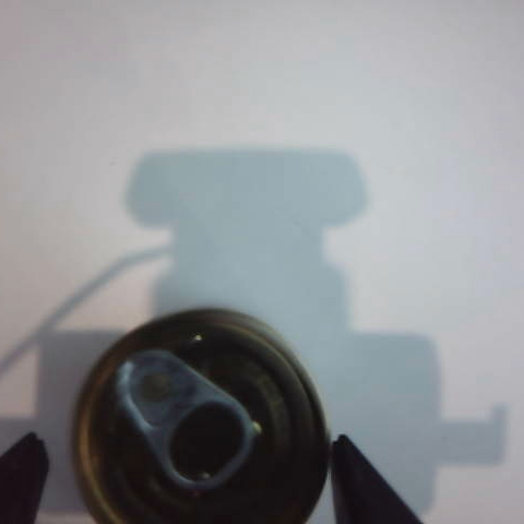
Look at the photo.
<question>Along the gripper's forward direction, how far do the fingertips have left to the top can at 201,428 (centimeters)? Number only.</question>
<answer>1.0</answer>
